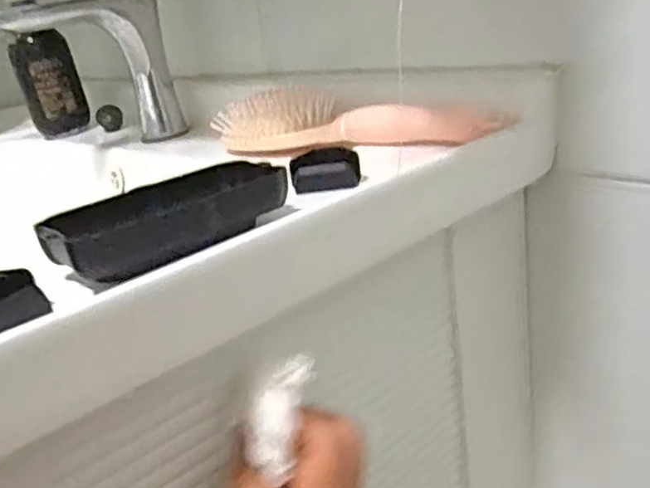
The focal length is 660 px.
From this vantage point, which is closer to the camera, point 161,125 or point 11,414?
point 11,414

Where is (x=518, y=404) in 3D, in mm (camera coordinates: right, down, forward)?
(148, 123, 504)

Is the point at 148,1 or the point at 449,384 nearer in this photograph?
the point at 449,384

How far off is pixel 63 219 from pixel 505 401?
352 mm

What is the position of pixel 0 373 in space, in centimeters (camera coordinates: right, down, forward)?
(-10.4, 4.1, 21.0)

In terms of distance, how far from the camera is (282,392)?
0.294 meters

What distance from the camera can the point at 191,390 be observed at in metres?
0.297

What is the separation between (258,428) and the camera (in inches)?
11.53

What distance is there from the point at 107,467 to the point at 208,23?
531mm

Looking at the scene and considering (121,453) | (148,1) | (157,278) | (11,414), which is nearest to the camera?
(11,414)

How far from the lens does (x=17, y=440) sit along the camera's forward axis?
0.218 meters

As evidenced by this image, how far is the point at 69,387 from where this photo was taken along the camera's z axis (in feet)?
0.748

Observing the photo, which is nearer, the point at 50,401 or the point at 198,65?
the point at 50,401

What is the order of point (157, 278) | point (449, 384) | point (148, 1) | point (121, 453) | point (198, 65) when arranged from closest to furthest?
point (157, 278)
point (121, 453)
point (449, 384)
point (148, 1)
point (198, 65)

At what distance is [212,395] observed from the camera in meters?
0.304

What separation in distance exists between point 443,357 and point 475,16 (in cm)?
30.9

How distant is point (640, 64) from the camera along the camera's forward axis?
688 millimetres

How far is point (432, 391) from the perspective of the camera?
0.442 m

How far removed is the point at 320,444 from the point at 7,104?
0.797 m

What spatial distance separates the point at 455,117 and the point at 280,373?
208mm

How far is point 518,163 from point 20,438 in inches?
12.13

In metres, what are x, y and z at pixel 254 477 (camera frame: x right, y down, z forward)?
(-0.031, 0.104, 0.294)

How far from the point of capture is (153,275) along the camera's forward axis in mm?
245
